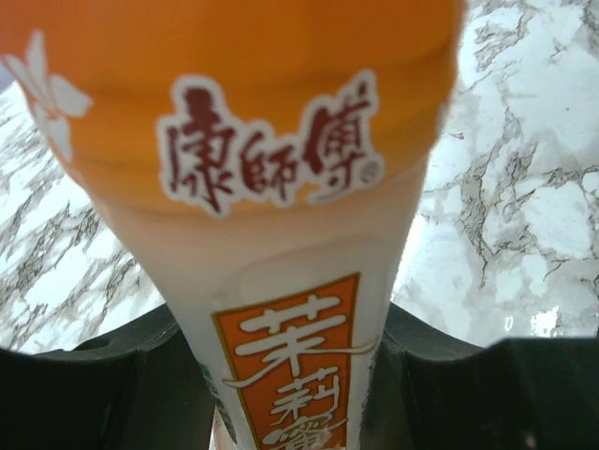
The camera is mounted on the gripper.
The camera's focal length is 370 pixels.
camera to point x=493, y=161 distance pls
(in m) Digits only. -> 0.269
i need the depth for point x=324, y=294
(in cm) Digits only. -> 6.1
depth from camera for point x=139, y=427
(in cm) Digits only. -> 6.8
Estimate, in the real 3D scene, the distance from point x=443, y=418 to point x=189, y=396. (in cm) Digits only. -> 6.7
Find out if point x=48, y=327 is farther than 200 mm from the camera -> yep
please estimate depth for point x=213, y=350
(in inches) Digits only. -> 2.6
